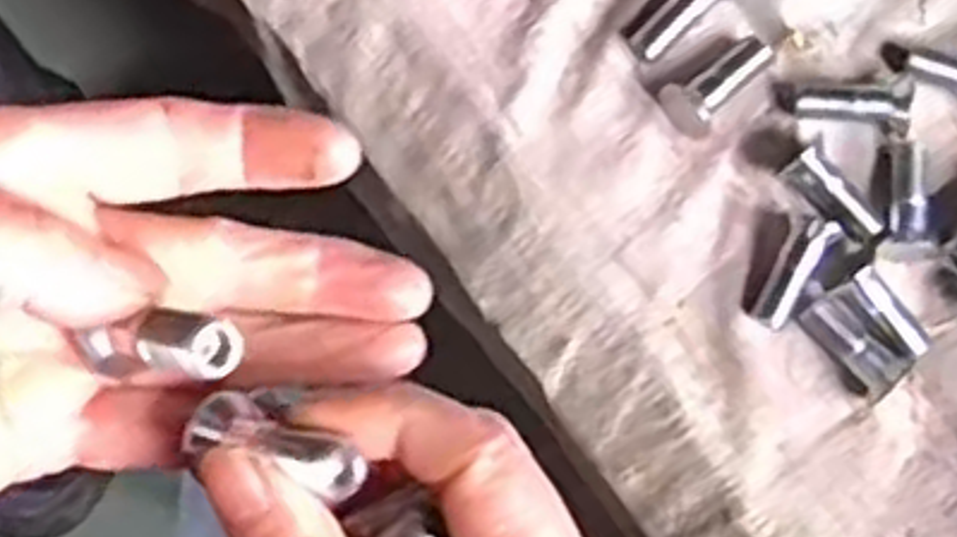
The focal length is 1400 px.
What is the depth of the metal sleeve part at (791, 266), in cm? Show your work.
Edge pixels: (832, 221), (762, 325)
True size: about 3.7 cm
Size in pixels = sqrt((832 - 762)^2 + (325 - 221)^2) = 125 px
Distance from the camera = focal length * true size / size in pixels = 1400 * 3.7 / 125 = 41.4 cm
